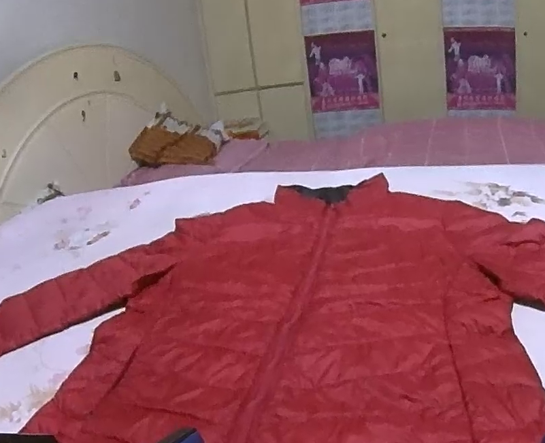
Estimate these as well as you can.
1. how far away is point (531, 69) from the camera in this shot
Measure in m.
Approximately 2.384 meters.
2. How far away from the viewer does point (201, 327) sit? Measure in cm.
That's 50.5 centimeters.
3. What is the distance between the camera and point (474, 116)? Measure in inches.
It's 101.9 inches away.
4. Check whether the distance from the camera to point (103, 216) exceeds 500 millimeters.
yep
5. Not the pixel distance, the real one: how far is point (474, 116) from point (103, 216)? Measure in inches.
87.4 inches or so.
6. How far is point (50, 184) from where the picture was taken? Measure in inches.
About 66.7 inches.
